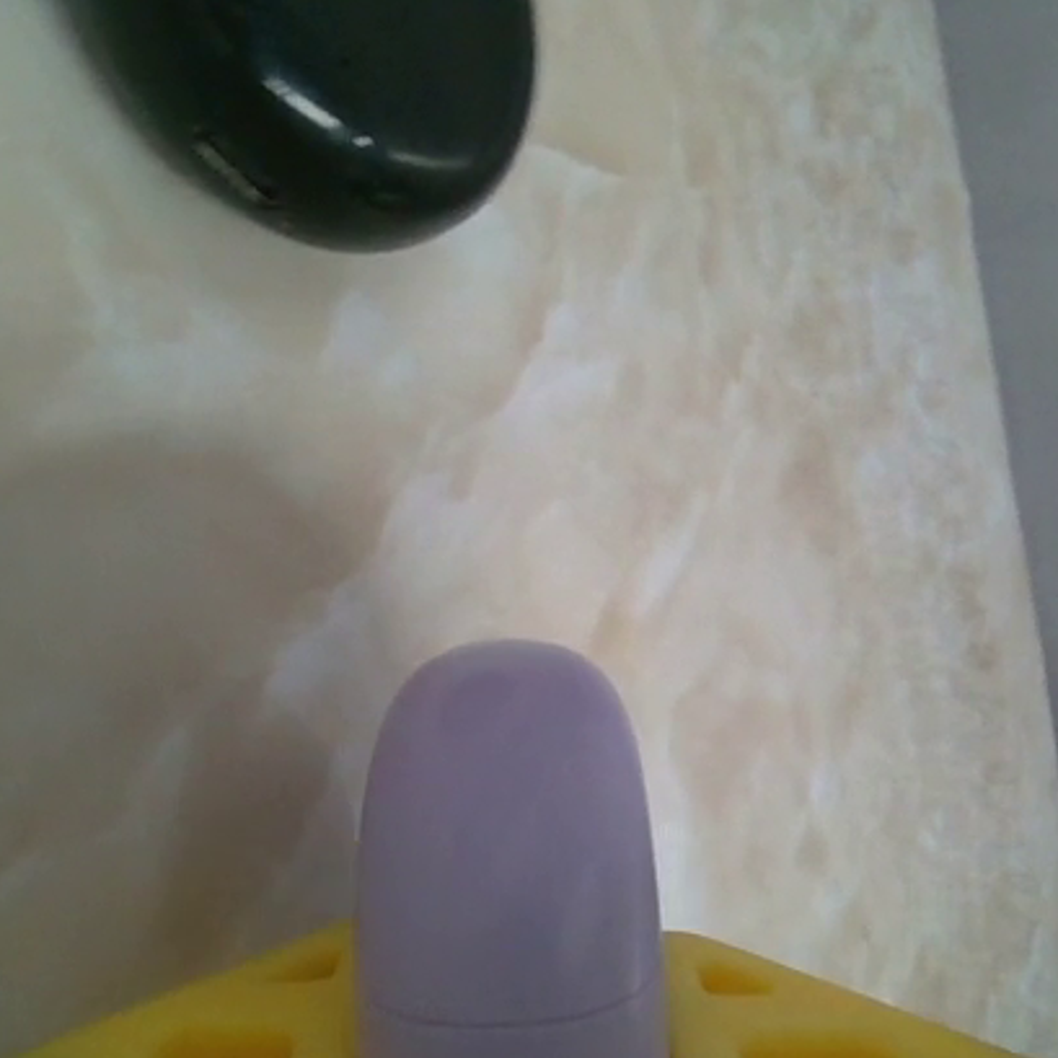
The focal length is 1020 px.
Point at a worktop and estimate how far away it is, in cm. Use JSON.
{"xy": [743, 547], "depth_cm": 17.9}
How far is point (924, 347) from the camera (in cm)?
27.3
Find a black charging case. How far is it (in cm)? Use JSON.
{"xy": [316, 94], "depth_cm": 8.3}
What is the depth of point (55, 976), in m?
0.08
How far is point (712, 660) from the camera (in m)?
0.17
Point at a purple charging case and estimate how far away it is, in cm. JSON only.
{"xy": [497, 831], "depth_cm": 6.3}
